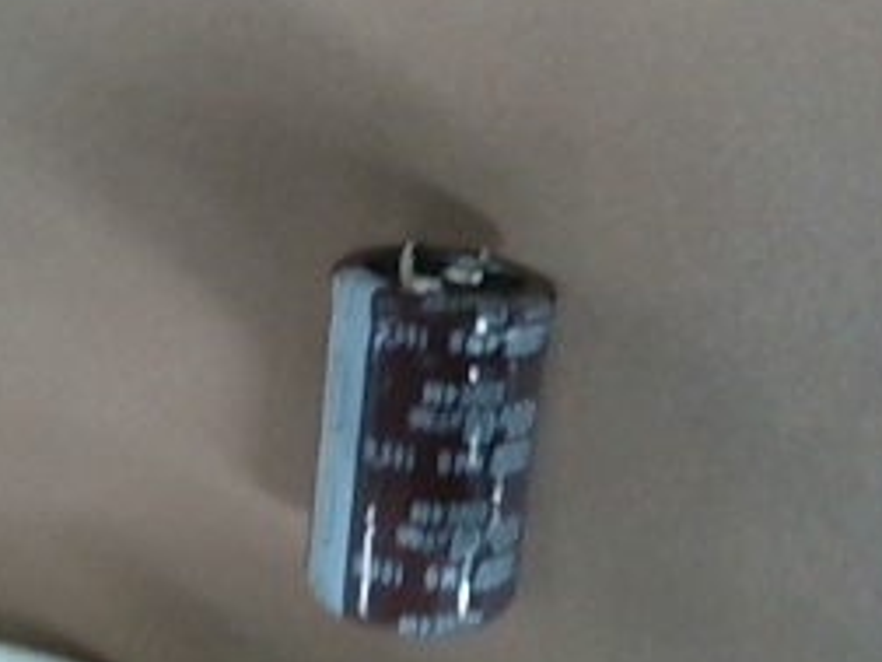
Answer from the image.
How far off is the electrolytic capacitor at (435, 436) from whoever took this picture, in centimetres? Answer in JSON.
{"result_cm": 17.4}
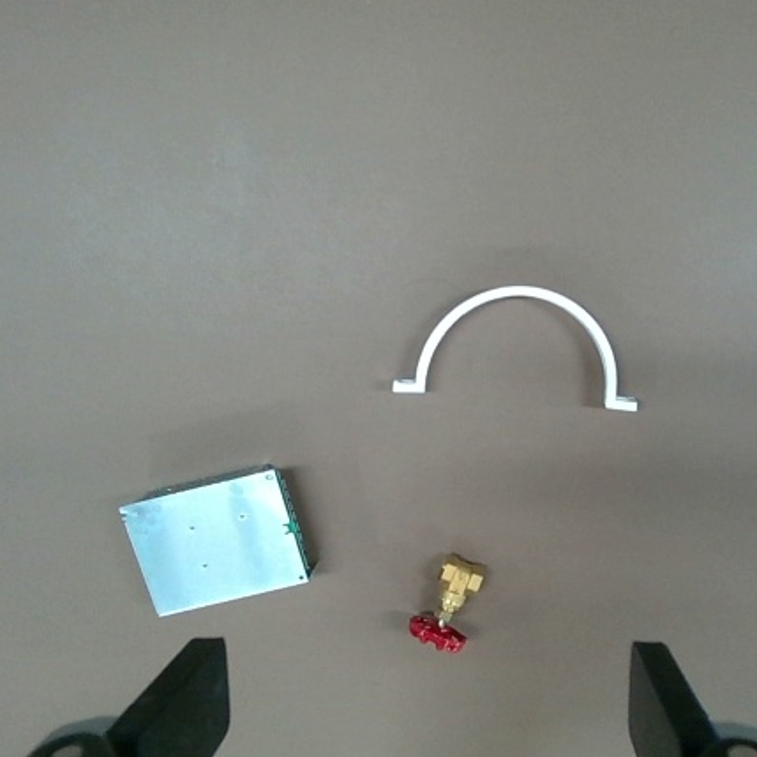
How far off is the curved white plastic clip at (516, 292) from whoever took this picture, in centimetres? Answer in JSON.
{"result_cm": 53.6}
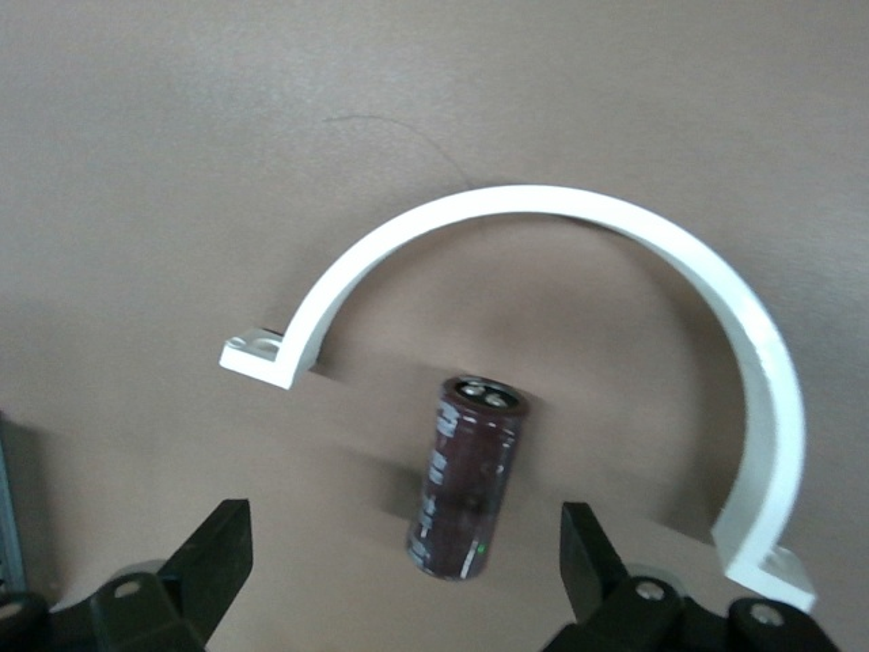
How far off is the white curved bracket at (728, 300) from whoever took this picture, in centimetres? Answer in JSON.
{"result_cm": 14.1}
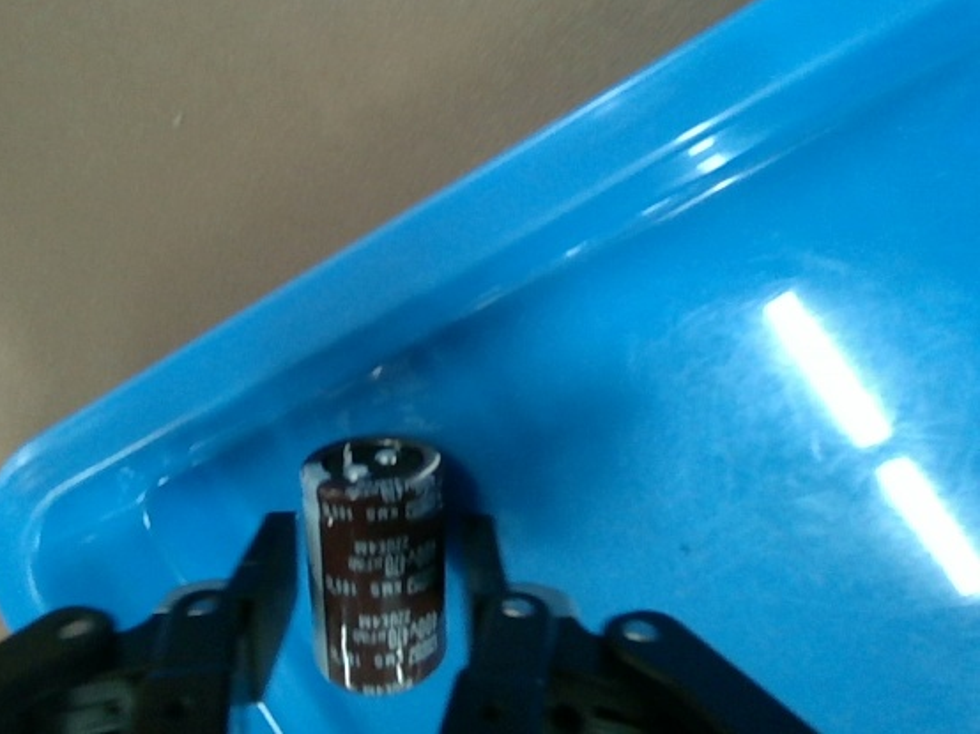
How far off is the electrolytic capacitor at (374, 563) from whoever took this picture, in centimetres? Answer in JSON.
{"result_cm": 13.1}
